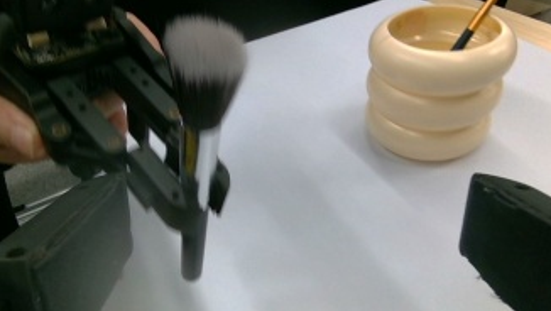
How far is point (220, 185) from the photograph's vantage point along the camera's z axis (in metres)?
0.154

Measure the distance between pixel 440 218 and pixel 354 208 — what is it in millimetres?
61

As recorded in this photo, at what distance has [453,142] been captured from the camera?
0.960 ft

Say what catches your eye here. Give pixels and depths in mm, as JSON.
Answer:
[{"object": "brush", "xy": [196, 130], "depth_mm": 117}, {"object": "holder", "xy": [438, 80], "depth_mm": 253}]

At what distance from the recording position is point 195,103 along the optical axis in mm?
107

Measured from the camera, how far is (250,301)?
0.781 ft

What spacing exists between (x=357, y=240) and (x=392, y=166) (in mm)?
83

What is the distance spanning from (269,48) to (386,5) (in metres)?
0.199

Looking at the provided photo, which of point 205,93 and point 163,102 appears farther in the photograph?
point 163,102

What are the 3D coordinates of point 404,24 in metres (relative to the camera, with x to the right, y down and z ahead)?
(0.106, -0.108, 0.307)

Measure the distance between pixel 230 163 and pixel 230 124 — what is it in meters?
0.062

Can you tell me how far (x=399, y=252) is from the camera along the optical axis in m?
0.253

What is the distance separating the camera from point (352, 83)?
415 mm

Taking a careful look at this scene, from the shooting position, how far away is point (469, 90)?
0.259 meters

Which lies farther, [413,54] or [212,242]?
[212,242]

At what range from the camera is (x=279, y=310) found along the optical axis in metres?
0.232

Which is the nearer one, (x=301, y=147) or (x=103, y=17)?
(x=103, y=17)

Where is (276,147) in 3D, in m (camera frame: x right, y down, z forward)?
(0.001, -0.007, 0.350)
